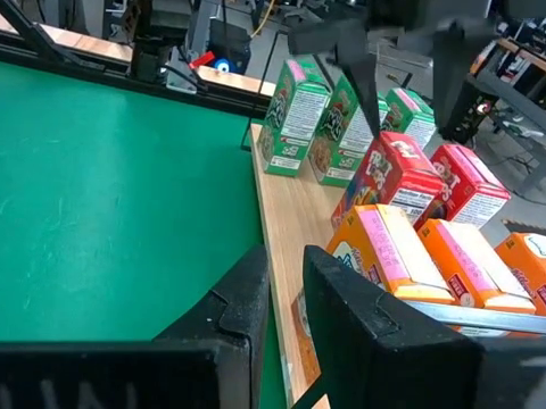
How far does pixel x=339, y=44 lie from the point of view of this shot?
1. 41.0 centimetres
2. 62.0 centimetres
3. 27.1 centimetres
3
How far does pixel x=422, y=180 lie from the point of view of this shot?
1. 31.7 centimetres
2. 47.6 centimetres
1
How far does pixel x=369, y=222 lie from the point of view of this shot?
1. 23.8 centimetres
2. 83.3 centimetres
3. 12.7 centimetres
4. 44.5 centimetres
1
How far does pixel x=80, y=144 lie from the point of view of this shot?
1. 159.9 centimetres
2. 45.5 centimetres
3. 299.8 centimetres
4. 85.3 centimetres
2
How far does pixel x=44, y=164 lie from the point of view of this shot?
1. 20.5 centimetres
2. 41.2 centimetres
2
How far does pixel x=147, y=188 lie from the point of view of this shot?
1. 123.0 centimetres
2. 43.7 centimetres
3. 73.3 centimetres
2
